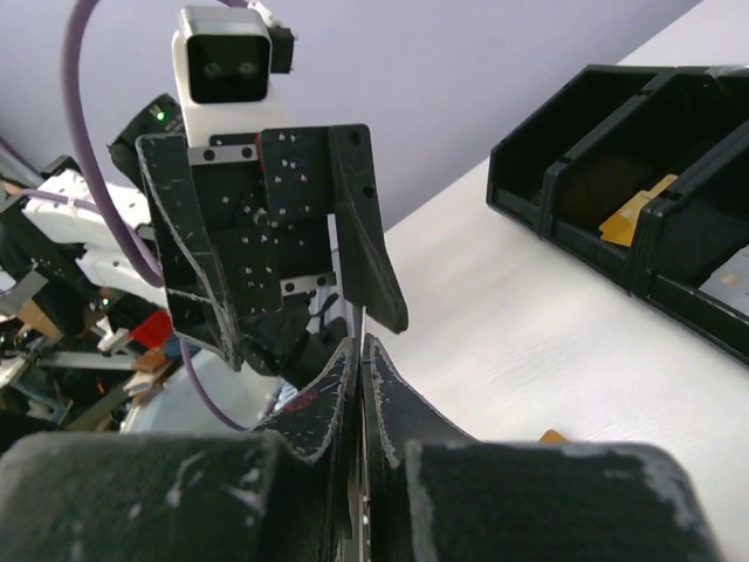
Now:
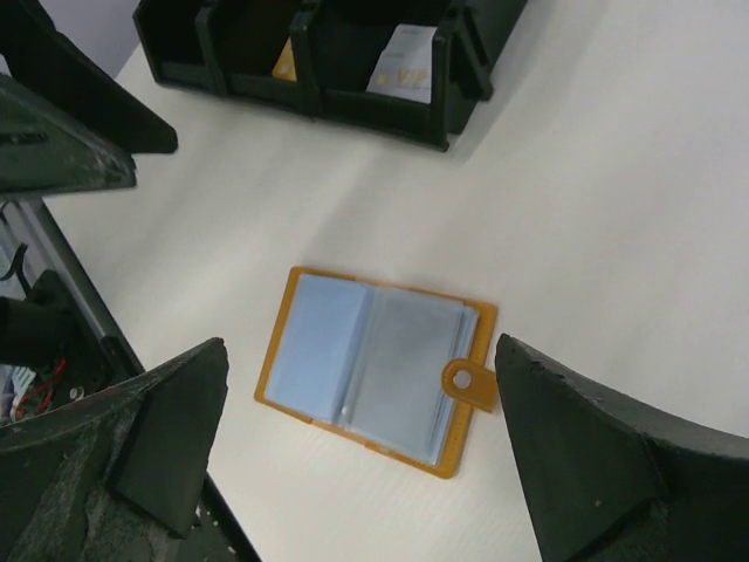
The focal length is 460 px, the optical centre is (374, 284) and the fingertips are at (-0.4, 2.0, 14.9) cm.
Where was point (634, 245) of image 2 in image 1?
out of view
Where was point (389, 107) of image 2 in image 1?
[730, 320]
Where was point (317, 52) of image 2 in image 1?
[663, 238]
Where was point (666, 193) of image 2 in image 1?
out of view
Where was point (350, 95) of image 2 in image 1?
[685, 290]
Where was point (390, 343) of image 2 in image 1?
out of view
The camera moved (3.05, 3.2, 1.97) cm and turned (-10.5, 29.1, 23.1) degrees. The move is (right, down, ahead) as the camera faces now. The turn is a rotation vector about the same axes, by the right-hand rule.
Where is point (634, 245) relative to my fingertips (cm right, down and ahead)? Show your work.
Match in image 1: out of view, so can't triangulate
Depth ≈ 24.8 cm
Right of the camera ≈ 14.2 cm
Down from the camera ≈ -2.2 cm
From the fingertips = (right, down, depth) - fingertips = (14.2, -2.2, 24.8) - (-0.4, 2.0, 14.9) = (14.6, -4.2, 9.9) cm
If I closed now, would that point be between the fingertips? no
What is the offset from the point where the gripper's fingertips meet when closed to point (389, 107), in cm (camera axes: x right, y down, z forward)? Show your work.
Match in image 1: (730, 320)
Lens distortion: small
Without the rotation = (730, 320) rotated by (10.5, -29.1, -23.1) degrees = (426, 162)
Disparity in y = 162 - 107 = 55 px
Pixels from centre = 162 - 284 = -122 px
Depth = (focal length · move down - pixels from centre · move ahead) / disparity = (460 · 3.2 - (-122) · 1.97) / 55 = (1472 - (-240.34)) / 55 = 1712.34 / 55 = 31.1 cm
Right of the camera = (x - centre x) · depth / focal length = (389 - 374) · 31.1 / 460 = 1.0 cm
Down from the camera = (y - centre y) · depth / focal length = (107 - 284) · 31.1 / 460 = -12.0 cm
From the fingertips = (right, down, depth) - fingertips = (1.0, -12.0, 31.1) - (-0.4, 2.0, 14.9) = (1.4, -14.0, 16.2) cm
If I closed now, would that point be between the fingertips? no
